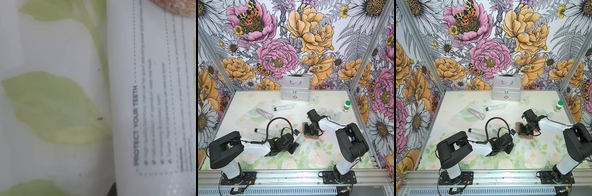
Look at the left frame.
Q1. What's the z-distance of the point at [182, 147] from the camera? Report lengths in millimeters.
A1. About 85 millimeters.

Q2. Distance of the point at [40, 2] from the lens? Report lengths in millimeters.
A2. About 120 millimeters.

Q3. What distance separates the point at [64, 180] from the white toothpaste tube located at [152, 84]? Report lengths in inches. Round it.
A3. About 2 inches.

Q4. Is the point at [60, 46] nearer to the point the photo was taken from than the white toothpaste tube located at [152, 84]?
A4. Nope.

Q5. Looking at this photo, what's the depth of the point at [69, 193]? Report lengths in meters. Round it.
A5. About 0.11 meters.

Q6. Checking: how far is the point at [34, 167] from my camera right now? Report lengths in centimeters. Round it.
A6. About 11 centimeters.

